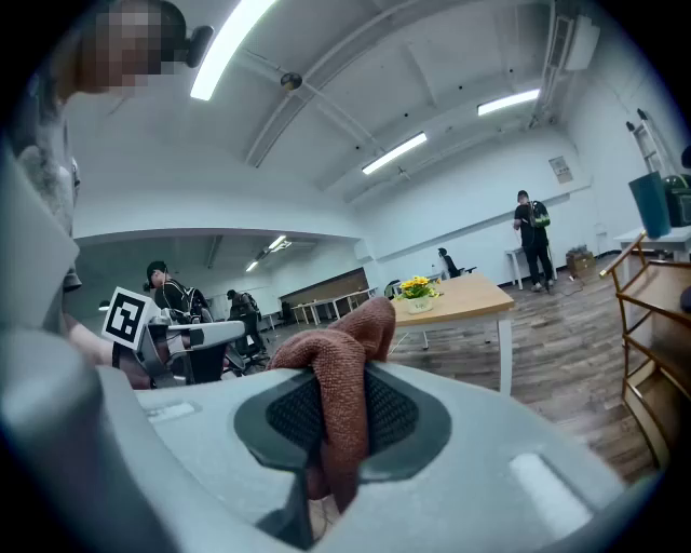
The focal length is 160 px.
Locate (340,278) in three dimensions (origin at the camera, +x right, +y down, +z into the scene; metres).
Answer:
(-0.265, 0.025, 5.237)

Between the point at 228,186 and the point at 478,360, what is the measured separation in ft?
11.965

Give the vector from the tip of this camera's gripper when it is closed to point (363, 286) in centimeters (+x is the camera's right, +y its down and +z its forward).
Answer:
(43.8, 22.7, 470.1)

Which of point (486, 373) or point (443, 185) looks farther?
point (443, 185)

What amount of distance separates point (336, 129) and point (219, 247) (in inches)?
192.53

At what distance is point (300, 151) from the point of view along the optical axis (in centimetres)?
240.4

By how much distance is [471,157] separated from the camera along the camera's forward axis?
8.201 ft

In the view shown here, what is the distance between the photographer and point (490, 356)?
3.577ft

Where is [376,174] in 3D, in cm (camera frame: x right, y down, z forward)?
(63.8, -240.1, 339.1)

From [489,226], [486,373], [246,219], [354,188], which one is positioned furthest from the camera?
[354,188]

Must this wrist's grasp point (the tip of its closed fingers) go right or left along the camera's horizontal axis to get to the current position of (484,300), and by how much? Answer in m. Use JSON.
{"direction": "right", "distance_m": 0.614}

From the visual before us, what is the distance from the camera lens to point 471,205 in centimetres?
277.8

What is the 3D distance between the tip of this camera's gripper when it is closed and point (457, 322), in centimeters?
68.4

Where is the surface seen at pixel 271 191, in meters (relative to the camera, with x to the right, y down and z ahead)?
(-1.317, -1.461, 2.430)

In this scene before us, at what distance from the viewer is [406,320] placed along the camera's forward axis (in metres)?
0.725

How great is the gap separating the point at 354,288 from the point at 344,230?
1935mm

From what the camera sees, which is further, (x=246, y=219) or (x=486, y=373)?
(x=246, y=219)

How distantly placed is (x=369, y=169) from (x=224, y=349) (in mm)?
3107

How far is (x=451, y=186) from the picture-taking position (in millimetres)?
2918

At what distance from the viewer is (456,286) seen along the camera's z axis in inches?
42.96

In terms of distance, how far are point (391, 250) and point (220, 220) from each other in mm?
3619

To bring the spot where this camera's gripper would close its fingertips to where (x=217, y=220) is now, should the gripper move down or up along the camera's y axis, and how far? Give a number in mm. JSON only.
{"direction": "up", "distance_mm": 787}

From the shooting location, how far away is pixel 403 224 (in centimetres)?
376.0

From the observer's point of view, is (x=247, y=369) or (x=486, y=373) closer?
(x=486, y=373)

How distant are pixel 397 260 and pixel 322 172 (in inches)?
109.09

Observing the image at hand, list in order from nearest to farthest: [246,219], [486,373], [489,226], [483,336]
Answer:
[486,373], [483,336], [246,219], [489,226]

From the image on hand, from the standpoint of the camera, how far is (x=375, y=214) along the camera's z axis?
13.584 ft
